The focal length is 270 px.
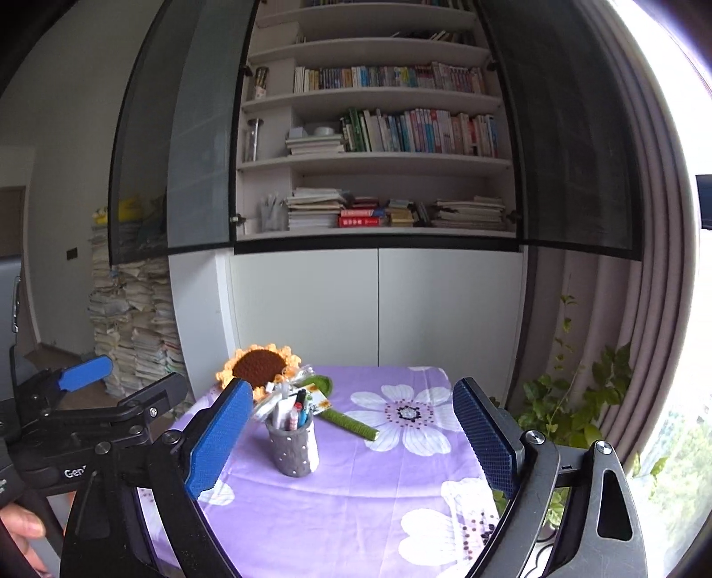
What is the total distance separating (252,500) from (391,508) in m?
0.195

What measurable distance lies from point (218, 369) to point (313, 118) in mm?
1090

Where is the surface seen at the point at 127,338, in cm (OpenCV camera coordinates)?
(-119.0, 18.2, 107.5)

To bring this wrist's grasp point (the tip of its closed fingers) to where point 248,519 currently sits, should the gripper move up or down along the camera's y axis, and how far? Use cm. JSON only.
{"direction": "down", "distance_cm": 25.3}

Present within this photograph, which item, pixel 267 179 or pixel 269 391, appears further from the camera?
pixel 267 179

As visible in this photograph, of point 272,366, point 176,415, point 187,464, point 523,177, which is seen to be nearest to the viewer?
point 187,464

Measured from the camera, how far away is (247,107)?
0.791 meters

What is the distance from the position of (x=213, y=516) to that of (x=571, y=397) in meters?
0.866

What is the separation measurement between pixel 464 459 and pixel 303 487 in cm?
26.0

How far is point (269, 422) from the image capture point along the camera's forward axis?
0.352 m

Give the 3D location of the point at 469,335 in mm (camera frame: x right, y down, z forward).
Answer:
(404, 108, 896)

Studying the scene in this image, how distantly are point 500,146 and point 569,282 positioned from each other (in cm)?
58.2

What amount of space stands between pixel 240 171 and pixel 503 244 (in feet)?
3.204

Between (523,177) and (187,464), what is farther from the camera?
(523,177)

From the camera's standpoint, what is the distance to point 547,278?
779 mm

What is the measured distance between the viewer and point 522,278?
2.735ft

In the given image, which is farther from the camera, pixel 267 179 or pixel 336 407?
pixel 267 179

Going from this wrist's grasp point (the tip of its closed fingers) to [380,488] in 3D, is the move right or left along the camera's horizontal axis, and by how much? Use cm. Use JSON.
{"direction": "right", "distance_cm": 3.7}

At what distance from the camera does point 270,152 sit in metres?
0.869

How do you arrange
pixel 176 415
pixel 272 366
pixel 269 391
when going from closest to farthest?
1. pixel 269 391
2. pixel 272 366
3. pixel 176 415

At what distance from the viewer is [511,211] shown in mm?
831

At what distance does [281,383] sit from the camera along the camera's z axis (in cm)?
55.1

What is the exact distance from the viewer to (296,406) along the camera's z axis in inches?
13.38

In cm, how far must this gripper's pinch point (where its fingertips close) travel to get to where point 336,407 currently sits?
46.0

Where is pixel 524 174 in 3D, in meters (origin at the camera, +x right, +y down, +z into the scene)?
(0.599, -0.456, 0.748)

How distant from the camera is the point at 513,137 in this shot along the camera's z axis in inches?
28.49

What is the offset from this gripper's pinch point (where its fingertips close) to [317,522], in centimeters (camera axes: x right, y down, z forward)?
(-4.9, 24.8, 14.4)
